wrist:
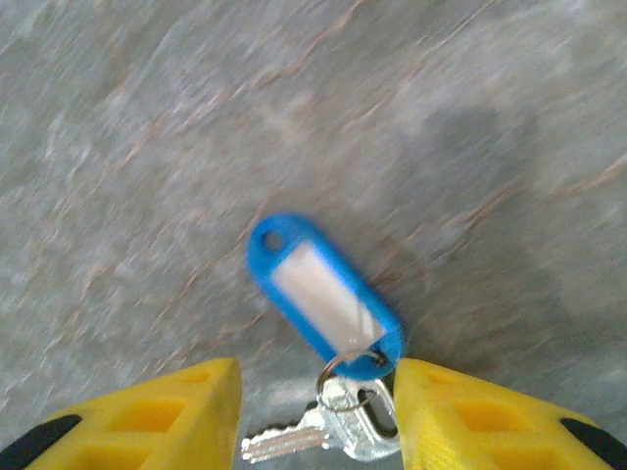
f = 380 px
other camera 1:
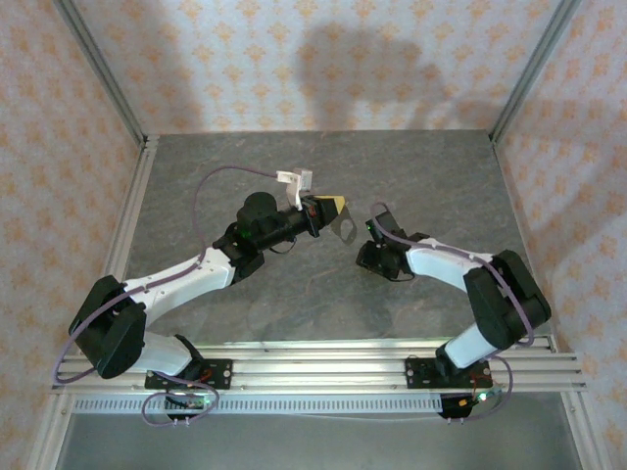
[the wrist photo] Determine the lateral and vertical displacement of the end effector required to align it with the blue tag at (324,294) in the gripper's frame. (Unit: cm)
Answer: right 0.1 centimetres and up 1.6 centimetres
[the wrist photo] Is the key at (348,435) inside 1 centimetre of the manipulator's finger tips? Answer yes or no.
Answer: no
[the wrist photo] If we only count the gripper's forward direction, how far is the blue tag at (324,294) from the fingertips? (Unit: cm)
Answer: 1.1 centimetres
